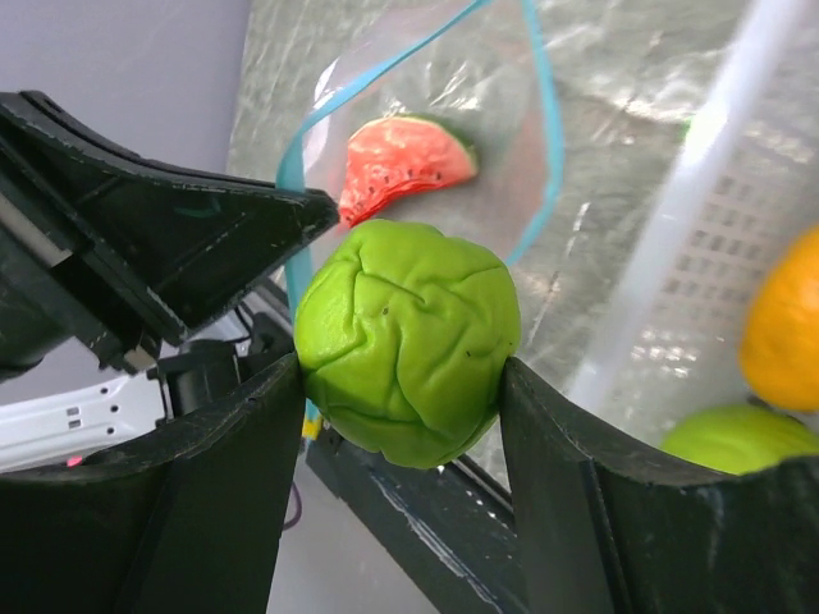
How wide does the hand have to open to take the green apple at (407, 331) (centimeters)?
Maybe 5.7 cm.
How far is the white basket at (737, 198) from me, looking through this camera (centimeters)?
Approximately 18.9 cm.
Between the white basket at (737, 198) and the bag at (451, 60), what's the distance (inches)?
Around 10.4 in.
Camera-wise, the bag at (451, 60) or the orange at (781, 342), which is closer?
The orange sits closer.
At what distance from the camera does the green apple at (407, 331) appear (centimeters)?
Roughly 12.2 cm.
